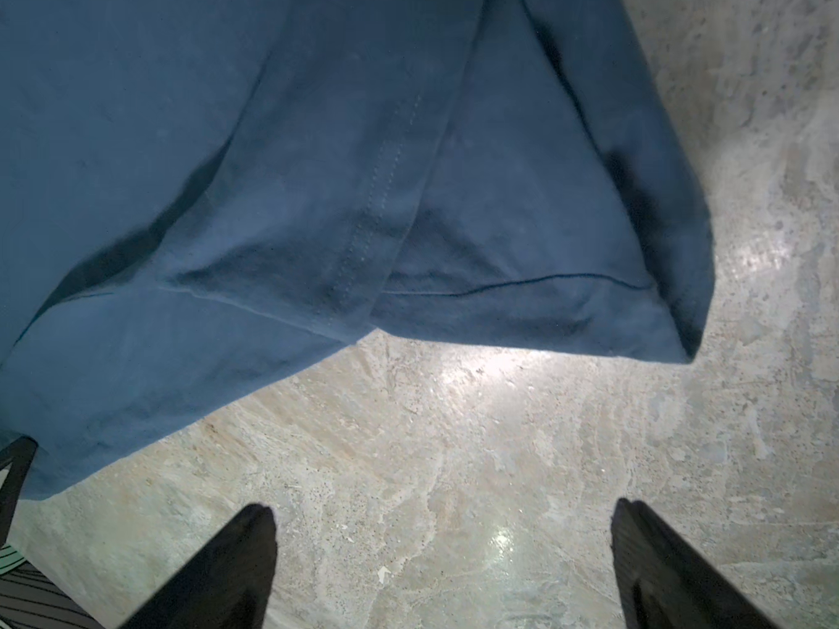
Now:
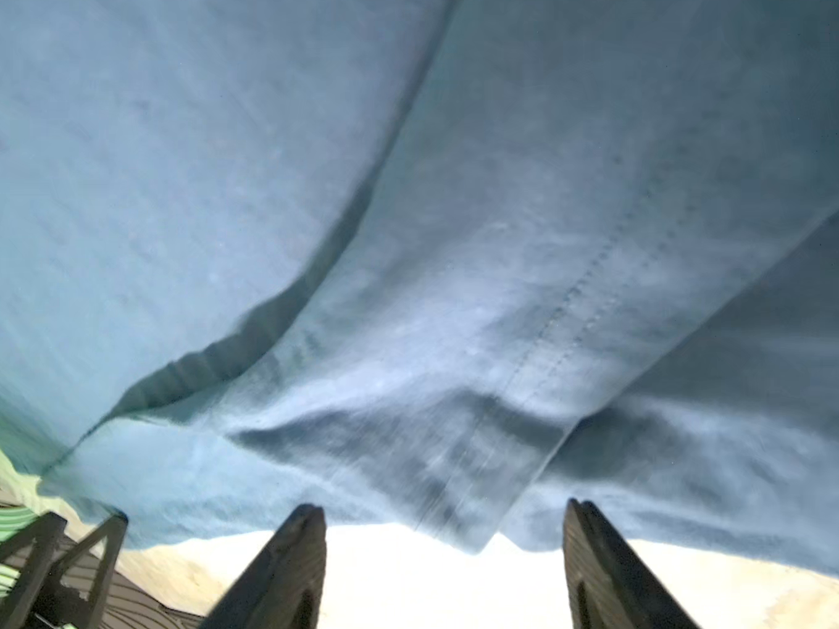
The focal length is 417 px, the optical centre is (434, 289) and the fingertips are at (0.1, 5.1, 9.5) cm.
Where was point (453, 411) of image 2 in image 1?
[339, 227]
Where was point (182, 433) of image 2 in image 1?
[119, 301]
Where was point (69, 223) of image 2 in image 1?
[46, 88]
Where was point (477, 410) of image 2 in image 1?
[354, 221]
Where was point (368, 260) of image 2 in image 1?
[272, 86]
